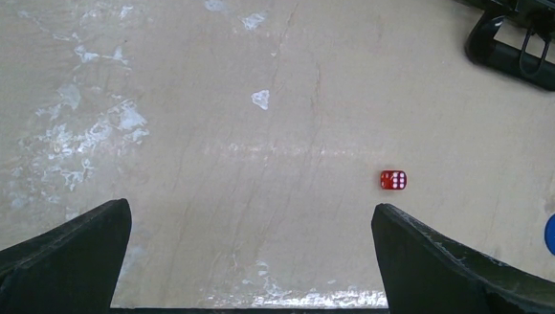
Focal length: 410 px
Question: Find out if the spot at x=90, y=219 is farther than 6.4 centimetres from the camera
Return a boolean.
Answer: true

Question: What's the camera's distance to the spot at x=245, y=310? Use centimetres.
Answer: 35.5 centimetres

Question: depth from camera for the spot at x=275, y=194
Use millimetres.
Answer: 363 millimetres

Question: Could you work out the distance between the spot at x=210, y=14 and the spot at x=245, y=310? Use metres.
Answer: 0.255 metres

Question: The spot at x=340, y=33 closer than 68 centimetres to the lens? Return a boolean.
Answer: true

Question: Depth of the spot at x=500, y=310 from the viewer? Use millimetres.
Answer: 68 millimetres

